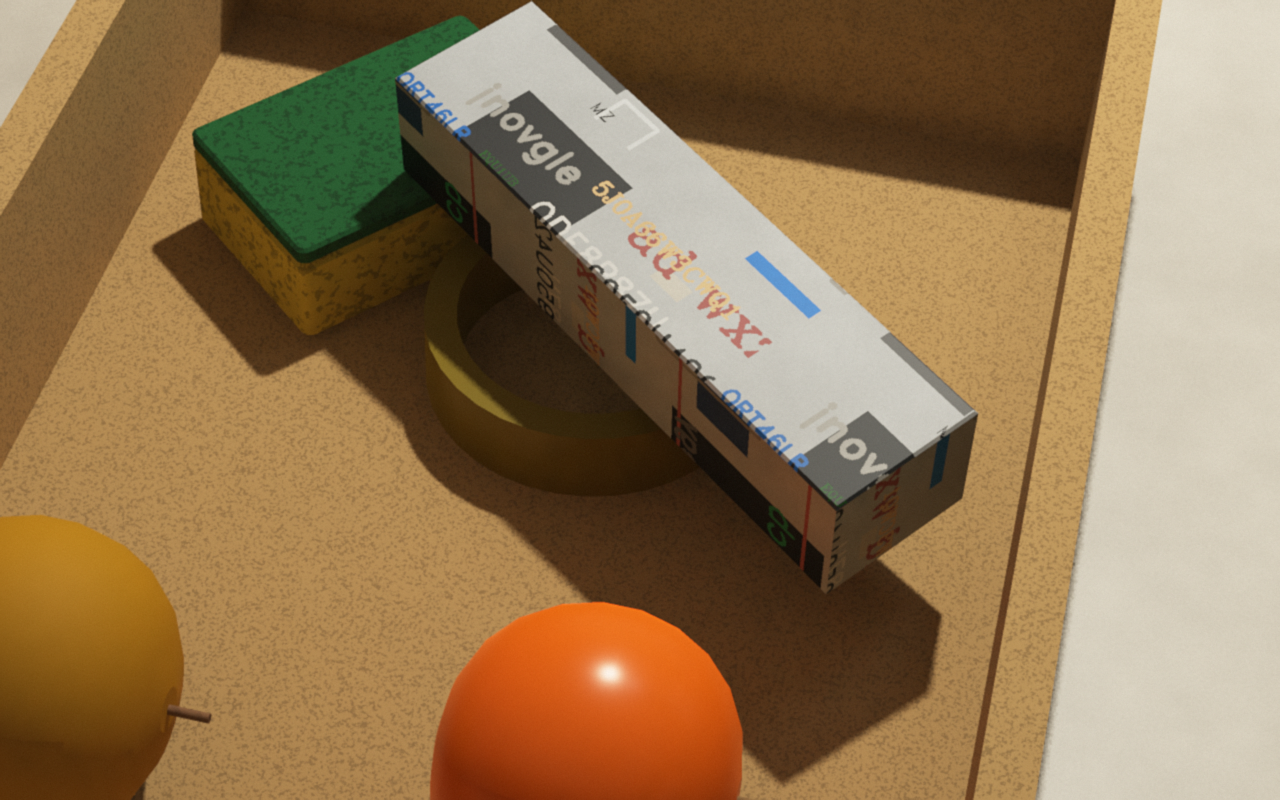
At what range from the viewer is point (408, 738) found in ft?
2.211

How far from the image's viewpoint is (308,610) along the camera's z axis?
0.700 m

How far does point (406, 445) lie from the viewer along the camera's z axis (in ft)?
2.428

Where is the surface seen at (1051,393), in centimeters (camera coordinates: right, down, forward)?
(10.3, -0.2, 66.4)

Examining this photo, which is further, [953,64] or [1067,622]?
[953,64]

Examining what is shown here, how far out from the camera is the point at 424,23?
0.850 meters

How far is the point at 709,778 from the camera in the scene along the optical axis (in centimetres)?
59.8

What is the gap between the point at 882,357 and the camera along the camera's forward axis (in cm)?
67.4

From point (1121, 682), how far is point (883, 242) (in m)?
0.169

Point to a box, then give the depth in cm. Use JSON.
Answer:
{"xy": [686, 295], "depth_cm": 68.6}

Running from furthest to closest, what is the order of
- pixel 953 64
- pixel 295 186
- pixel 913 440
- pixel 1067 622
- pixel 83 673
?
pixel 953 64, pixel 295 186, pixel 1067 622, pixel 913 440, pixel 83 673

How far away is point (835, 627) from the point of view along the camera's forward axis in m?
0.703

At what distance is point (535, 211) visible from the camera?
702mm

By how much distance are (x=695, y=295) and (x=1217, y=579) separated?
166mm

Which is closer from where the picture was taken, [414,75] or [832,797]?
[832,797]

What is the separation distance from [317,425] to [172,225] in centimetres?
9.3

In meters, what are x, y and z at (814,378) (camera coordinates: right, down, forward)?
(0.044, -0.005, 0.670)
